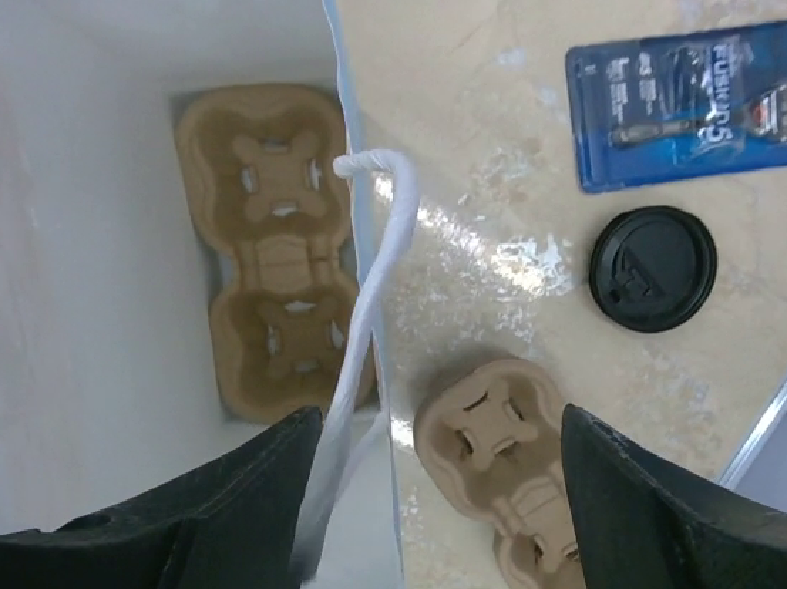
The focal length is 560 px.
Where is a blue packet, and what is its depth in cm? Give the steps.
Pixel: (671, 107)
Opposite edges: (692, 35), (709, 173)
Size in pixels = sqrt((709 - 692)^2 + (173 - 35)^2) = 139 px
Real size ≈ 9.9 cm
Depth = focal length * real size / size in pixels = 560 * 9.9 / 139 = 39.9 cm
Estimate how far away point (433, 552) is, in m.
0.46
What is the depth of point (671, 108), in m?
0.41
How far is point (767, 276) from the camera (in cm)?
44.7
